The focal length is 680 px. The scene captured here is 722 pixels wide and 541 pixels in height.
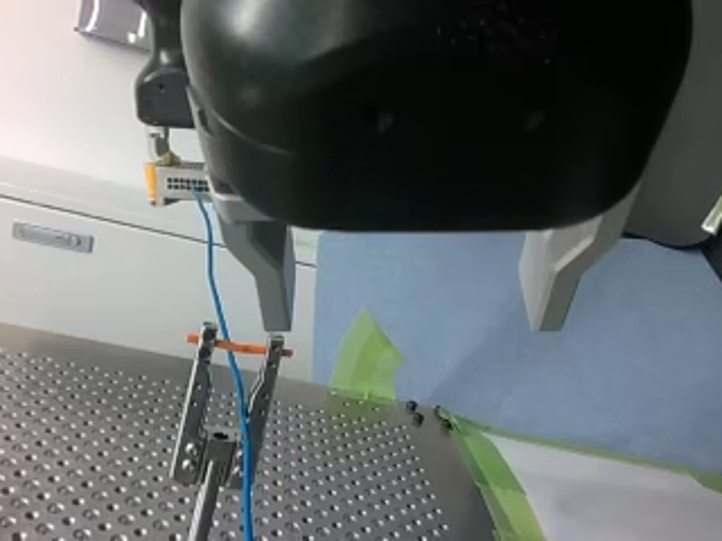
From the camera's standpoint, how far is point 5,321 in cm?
108.9

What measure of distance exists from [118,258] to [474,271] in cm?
56.7

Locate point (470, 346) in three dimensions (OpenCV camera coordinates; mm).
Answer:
(154, 107, 962)

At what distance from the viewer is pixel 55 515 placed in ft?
1.274

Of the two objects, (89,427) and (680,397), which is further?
(680,397)

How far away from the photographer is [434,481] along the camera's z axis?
0.550m

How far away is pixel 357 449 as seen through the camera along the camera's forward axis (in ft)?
1.866

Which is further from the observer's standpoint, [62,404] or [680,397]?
[680,397]

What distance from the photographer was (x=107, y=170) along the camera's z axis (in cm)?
130.8

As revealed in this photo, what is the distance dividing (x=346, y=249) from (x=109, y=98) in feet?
1.808

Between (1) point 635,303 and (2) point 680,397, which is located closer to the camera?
(2) point 680,397

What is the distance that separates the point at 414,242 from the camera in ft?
3.742

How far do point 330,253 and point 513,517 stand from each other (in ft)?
2.130

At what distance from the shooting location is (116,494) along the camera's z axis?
0.423 metres

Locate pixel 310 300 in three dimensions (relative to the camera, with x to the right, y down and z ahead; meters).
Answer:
(-0.079, 0.048, 1.069)

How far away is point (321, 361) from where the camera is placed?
89.6cm

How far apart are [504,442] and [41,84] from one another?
3.492 feet
